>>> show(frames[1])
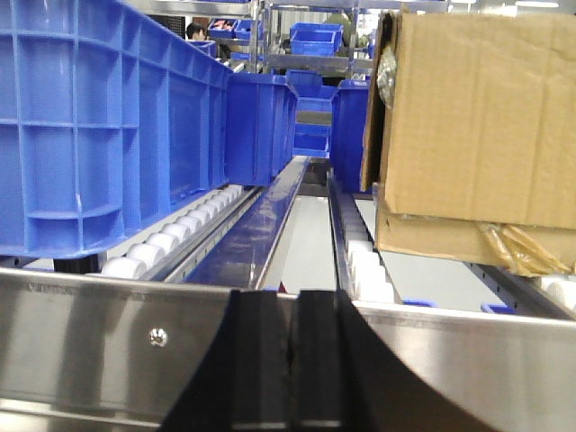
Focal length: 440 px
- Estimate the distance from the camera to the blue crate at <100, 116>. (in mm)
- Roughly 304 mm.
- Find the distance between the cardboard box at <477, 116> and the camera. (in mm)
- About 340 mm from the camera.
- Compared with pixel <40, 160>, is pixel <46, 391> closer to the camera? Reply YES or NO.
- YES.
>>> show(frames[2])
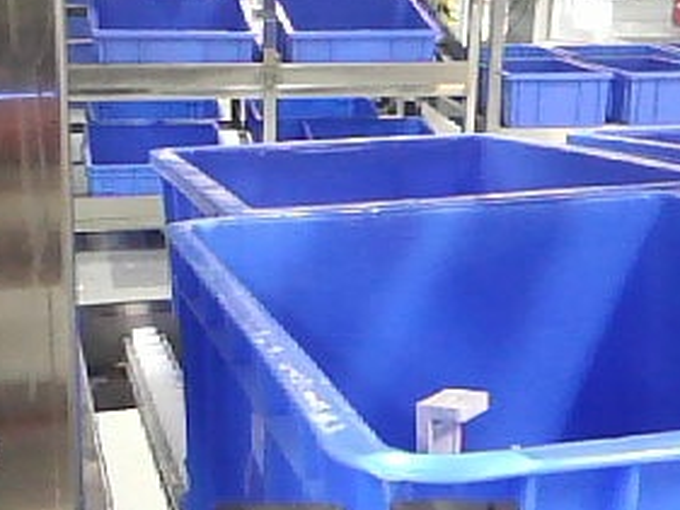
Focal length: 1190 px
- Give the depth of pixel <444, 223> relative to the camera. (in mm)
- Estimated at 696 mm.
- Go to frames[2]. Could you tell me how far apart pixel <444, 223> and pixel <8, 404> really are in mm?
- Approximately 443 mm.
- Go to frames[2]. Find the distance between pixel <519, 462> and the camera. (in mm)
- Roughly 285 mm.
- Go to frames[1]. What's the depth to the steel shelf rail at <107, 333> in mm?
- Around 228 mm.
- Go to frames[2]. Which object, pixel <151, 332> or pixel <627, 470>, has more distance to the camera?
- The more distant is pixel <151, 332>.
